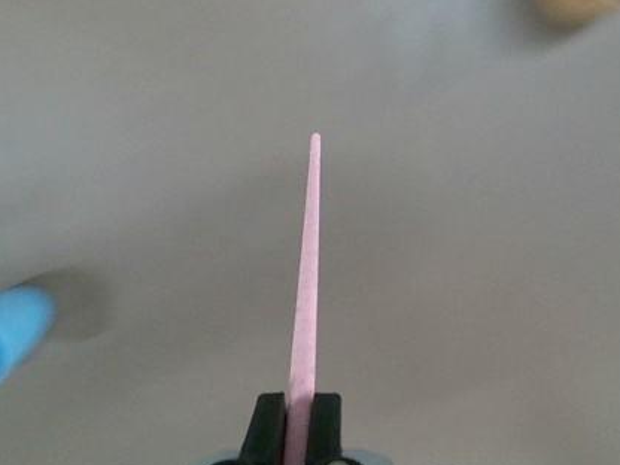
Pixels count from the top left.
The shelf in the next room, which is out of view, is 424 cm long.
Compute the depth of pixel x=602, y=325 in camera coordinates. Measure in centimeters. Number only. 57.5
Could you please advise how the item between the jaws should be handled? Gently, with a steady grip.
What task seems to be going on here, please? A gripper seems to be picking up or carrying a slender, tapered stick.
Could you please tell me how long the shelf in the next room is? The shelf in the next room is 424 cm long.
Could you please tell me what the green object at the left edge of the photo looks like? The object at the left edge is actually blue, and it looks smooth with a rounded end.
